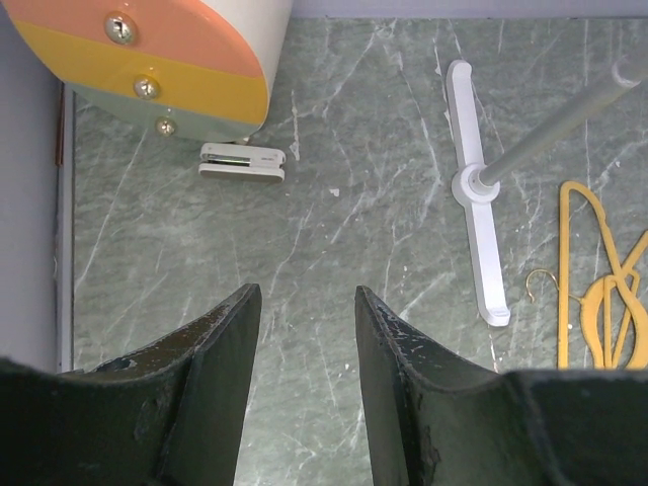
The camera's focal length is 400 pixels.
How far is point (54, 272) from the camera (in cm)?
47.7
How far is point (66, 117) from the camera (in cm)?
50.7
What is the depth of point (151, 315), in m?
0.47
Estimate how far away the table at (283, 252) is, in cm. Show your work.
Actual span ≈ 74.0 cm
Edges: (75, 252), (627, 252)
Span in the image = 627 - 75 = 552 px
Distance = focal length · actual span / span in the image = 400 · 74.0 / 552 = 53.6 cm
